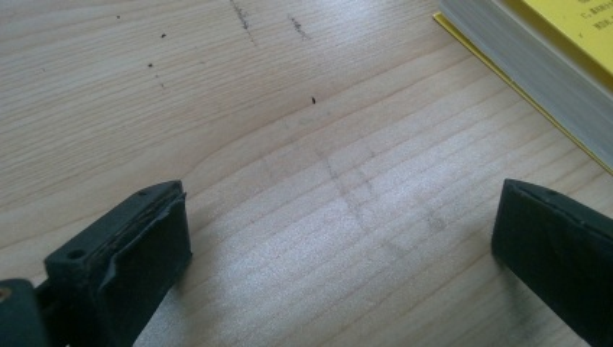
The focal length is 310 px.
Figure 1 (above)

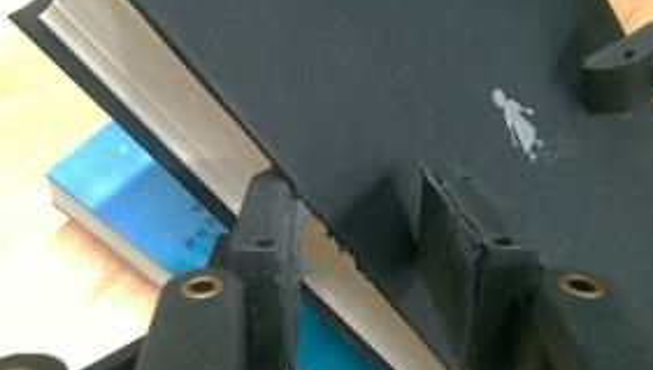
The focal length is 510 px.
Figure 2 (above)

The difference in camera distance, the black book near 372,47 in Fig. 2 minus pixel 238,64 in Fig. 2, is 2.0 centimetres.
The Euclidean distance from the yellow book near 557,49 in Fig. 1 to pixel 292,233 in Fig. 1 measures 10.8 centimetres.
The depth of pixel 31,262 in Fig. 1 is 9.8 centimetres.
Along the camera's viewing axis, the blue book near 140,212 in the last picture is 18.0 centimetres out.
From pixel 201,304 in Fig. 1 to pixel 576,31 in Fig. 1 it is 14.6 centimetres.
